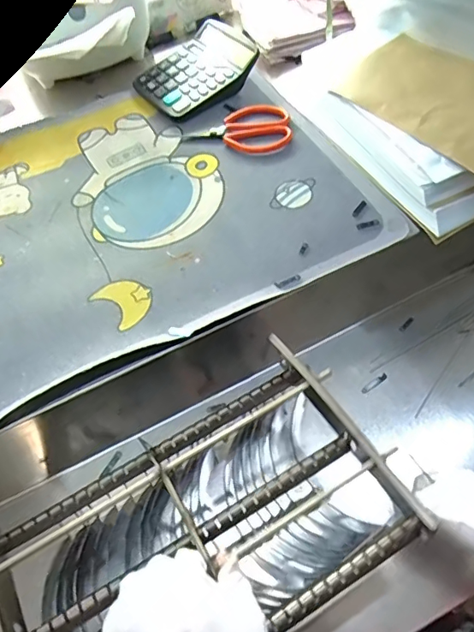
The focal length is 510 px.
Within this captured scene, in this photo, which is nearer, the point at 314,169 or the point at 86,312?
the point at 86,312

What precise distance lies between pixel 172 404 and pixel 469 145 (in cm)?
42.9

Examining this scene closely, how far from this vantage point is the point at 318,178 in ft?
1.839

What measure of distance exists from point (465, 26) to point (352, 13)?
15.6 cm

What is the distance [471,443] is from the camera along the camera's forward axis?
54.9 cm

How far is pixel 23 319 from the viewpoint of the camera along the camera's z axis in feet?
1.639

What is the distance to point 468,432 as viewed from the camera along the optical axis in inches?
21.82

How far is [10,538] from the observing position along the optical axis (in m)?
0.439

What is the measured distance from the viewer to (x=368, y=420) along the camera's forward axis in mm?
576

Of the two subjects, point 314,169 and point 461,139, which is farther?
point 314,169

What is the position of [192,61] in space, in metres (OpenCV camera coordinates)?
(-0.058, -0.334, 0.663)

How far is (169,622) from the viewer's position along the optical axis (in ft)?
1.065

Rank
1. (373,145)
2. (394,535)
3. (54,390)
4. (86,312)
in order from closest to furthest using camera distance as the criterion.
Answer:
(394,535) → (54,390) → (86,312) → (373,145)

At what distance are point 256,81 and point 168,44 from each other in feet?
0.595

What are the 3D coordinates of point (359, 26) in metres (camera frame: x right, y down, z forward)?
(0.159, -0.373, 0.653)

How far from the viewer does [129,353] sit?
1.508 ft

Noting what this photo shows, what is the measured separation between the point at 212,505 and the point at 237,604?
0.143 m

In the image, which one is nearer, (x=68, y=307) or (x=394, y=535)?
(x=394, y=535)

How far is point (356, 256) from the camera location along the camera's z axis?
19.92 inches

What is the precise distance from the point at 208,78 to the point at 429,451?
20.52 inches

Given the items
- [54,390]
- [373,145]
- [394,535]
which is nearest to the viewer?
[394,535]

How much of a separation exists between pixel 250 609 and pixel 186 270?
12.00 inches

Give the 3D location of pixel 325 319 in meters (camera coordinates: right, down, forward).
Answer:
(0.117, 0.005, 0.669)
